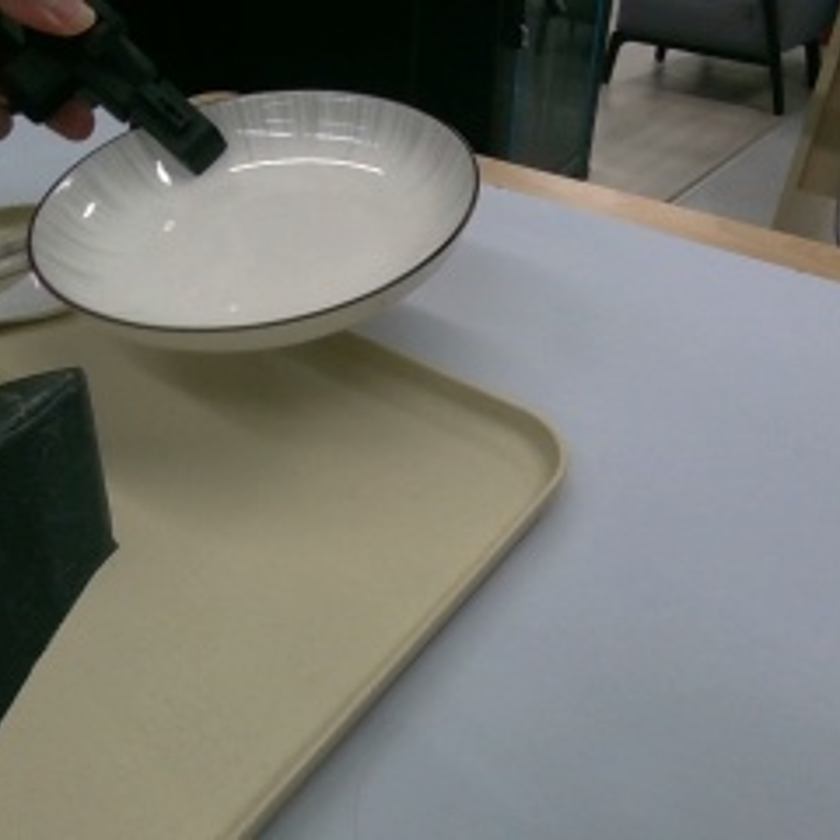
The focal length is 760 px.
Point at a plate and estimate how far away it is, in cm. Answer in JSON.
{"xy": [260, 208], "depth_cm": 36.3}
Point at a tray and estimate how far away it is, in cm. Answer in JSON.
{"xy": [278, 579], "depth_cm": 24.5}
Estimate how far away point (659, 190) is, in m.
2.300
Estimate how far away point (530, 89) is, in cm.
177.6
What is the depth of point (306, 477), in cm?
28.2
